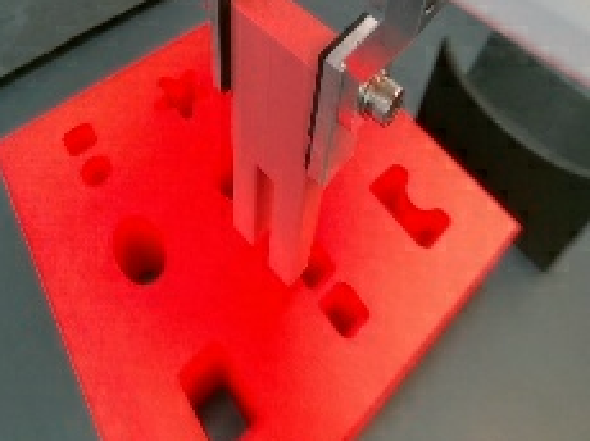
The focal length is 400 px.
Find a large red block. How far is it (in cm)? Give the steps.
Position in the image: (121, 193)
Endpoints: (57, 109), (370, 413)
Size in the image = sqrt((370 - 57)^2 + (413 - 109)^2) = 436 px
True size ≈ 23.1 cm
Distance from the camera = focal length * true size / size in the image = 400 * 23.1 / 436 = 21.2 cm
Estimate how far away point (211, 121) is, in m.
0.262
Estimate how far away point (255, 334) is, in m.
0.196
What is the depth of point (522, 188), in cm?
26.0
